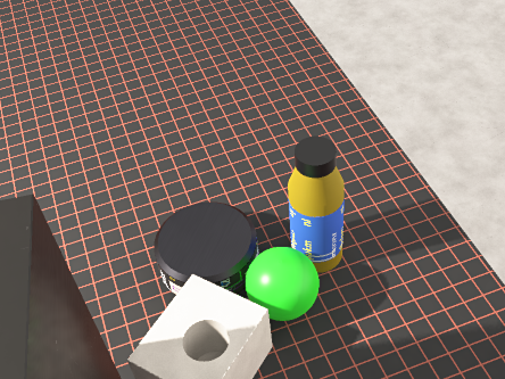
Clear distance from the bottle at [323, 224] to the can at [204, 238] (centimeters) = 2.8
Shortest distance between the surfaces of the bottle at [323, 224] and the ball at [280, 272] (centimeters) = 0.8
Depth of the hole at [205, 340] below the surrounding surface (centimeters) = 4.6
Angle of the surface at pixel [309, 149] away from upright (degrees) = 90
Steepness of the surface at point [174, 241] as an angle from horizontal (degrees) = 0
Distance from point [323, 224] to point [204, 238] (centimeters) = 10.1
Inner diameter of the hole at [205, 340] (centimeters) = 3.3
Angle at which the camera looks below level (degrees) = 48
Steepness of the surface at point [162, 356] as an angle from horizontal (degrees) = 0
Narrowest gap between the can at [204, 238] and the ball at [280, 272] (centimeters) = 0.5
